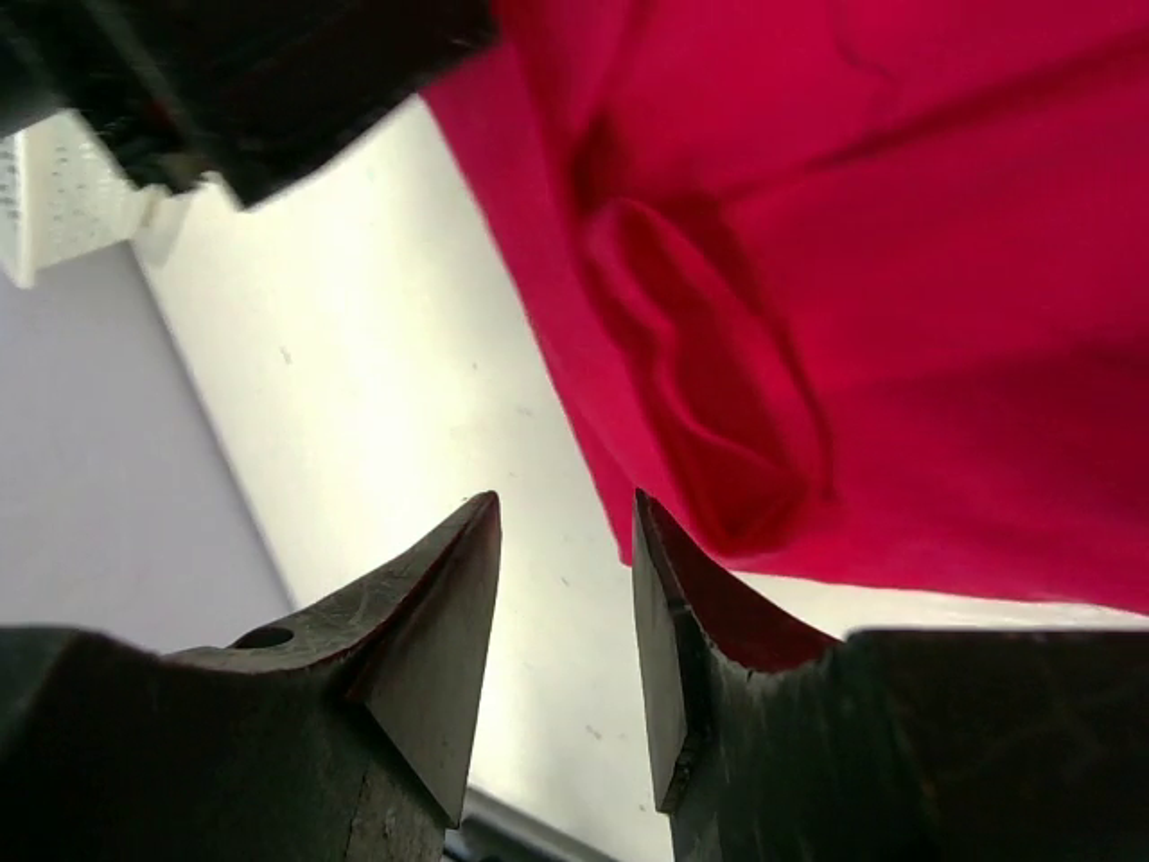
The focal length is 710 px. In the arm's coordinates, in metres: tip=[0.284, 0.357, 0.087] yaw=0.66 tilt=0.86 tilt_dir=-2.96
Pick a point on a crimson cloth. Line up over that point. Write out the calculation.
Crimson cloth: pixel (823, 246)
Going straight down, the gripper lands at: (754, 407)
Offset right in the image: about 0.012 m
Offset up in the image: about 0.045 m
Image right, in the arm's axes = (cos(yaw), sin(yaw)) = (cos(0.66), sin(0.66)) = (0.790, 0.613)
Image up, in the arm's axes = (-sin(yaw), cos(yaw)) = (-0.613, 0.790)
Move = offset right * image right + offset up * image up = 0.012 * (0.790, 0.613) + 0.045 * (-0.613, 0.790) = (-0.018, 0.043) m
Goal = tip + move = (0.284, 0.357) + (-0.018, 0.043) = (0.266, 0.400) m
Length of the move = sqrt((-0.018)^2 + 0.043^2) = 0.047 m
Lined up already (within 0.02 m)? 0.047 >= 0.02, so no
